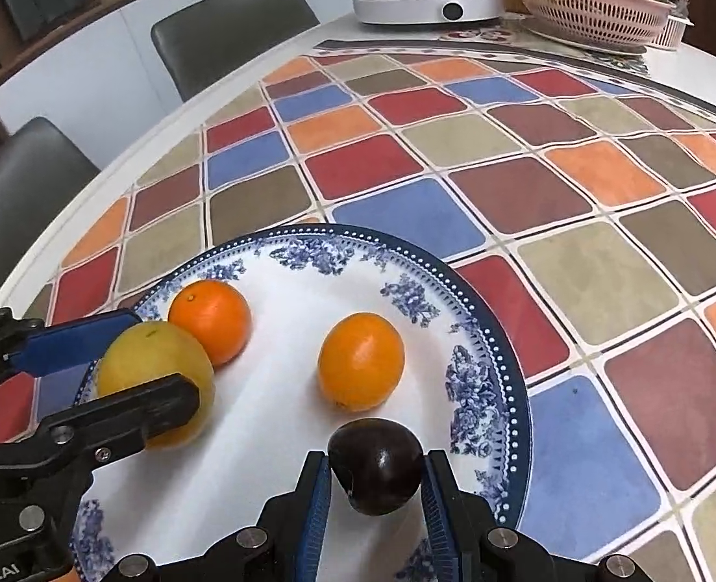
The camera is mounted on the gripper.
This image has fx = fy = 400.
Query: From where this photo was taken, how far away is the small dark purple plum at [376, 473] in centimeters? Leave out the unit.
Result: 10.1
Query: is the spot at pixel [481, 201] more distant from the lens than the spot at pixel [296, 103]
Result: No
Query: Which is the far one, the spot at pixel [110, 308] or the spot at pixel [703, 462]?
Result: spot at pixel [110, 308]
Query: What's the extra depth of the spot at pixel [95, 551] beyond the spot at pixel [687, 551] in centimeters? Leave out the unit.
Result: 3.3
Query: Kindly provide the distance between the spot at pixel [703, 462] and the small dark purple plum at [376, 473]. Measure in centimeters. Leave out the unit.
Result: 13.9
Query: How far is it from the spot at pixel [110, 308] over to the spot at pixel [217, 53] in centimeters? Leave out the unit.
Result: 64.7
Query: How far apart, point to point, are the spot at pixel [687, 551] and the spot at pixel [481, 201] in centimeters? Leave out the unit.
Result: 20.8
